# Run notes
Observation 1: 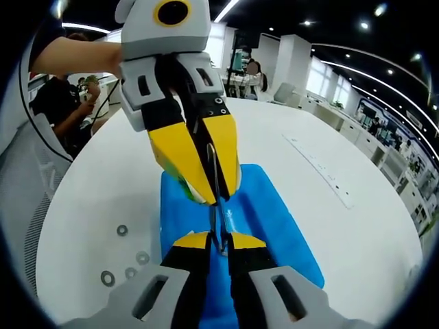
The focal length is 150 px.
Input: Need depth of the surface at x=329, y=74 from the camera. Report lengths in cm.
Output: approximately 348.5 centimeters
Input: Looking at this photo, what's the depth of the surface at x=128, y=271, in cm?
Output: approximately 10.0 centimeters
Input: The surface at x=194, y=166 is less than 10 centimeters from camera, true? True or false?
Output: true
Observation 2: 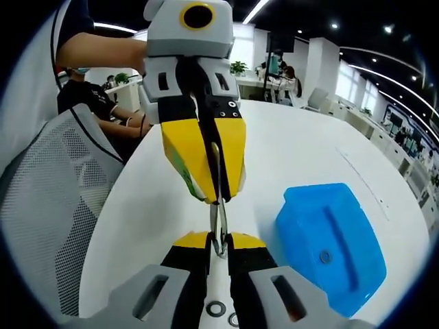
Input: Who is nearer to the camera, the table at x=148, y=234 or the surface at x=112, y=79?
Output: the table at x=148, y=234
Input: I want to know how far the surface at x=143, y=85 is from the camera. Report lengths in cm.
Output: approximately 8.0 centimeters
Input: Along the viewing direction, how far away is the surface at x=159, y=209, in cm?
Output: approximately 17.8 centimeters
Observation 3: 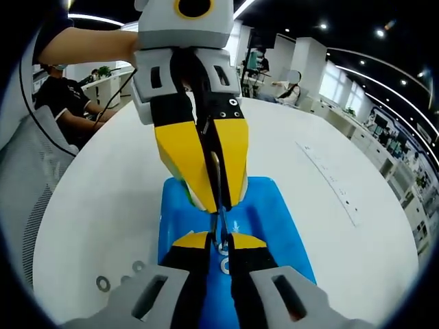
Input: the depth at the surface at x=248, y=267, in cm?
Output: approximately 6.2 centimeters
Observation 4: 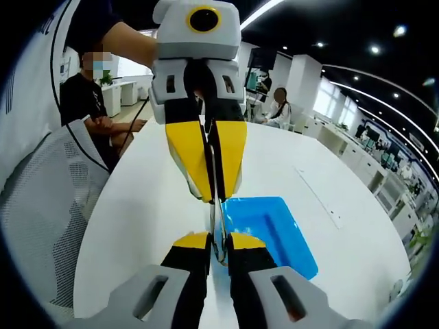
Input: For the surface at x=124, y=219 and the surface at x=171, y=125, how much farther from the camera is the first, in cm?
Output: approximately 12.4 centimeters
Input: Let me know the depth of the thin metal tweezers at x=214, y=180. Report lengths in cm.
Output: approximately 8.3 centimeters
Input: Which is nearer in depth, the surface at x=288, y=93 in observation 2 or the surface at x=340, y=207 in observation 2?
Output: the surface at x=340, y=207 in observation 2
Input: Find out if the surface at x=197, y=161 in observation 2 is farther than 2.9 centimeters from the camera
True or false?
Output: true
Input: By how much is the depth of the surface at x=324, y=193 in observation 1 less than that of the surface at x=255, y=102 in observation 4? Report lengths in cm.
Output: 190.2 centimeters
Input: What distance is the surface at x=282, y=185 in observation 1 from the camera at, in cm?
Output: approximately 23.8 centimeters
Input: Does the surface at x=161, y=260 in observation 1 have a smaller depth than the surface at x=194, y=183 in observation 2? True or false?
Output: false
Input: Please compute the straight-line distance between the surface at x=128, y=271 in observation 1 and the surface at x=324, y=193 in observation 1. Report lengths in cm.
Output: approximately 33.8 centimeters
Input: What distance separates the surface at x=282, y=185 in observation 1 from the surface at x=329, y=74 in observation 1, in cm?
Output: approximately 628.8 centimeters
